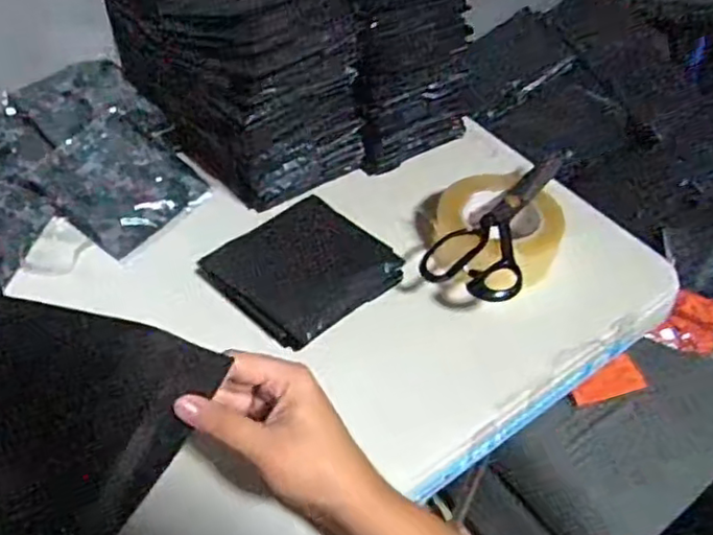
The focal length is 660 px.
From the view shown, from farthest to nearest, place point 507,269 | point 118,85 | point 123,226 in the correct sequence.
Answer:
point 118,85 > point 123,226 > point 507,269

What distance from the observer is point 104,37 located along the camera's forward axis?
0.76 metres

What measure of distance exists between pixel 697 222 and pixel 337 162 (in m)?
0.77

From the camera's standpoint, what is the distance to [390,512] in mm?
422

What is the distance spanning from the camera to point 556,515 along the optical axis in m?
0.98

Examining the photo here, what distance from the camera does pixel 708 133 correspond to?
108.2 cm

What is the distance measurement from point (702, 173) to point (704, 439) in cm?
43.4

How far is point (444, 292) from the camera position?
0.64 metres

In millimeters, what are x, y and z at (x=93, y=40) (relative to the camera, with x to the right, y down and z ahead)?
(-304, -262, 767)

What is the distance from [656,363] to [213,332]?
75.8 centimetres

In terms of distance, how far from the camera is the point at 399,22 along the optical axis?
0.66 metres

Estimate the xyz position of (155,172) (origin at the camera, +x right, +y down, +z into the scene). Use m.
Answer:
(-0.208, -0.098, 0.687)

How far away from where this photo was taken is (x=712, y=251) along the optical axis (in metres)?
1.19

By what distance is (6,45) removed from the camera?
2.540 feet

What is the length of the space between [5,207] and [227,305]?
0.774ft

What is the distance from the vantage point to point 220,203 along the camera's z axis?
708 millimetres

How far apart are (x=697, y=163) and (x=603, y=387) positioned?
0.42m

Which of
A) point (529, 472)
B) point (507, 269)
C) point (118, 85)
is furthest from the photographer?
point (529, 472)

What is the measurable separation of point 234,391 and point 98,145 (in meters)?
0.36

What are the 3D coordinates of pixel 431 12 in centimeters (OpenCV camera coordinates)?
(7.6, -25.9, 67.4)

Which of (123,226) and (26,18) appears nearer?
(123,226)

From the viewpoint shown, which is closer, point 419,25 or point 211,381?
point 211,381

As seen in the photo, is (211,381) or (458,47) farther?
(458,47)
